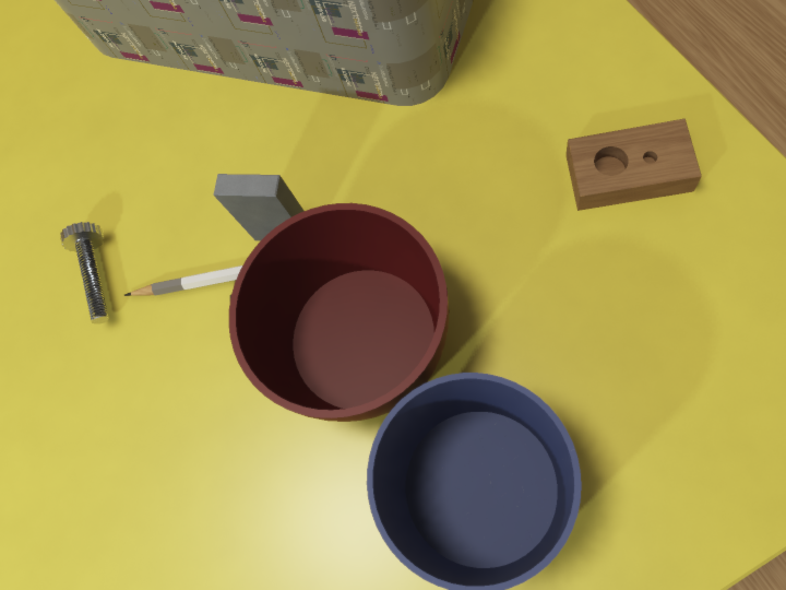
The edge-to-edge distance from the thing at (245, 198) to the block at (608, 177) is 18.2 cm.
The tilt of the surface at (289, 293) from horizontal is 78°.
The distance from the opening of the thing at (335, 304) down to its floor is 7.1 cm.
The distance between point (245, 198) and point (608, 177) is 23.1 cm.
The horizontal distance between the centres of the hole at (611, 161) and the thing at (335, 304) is 19.7 cm.
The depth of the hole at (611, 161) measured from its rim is 1.3 cm.
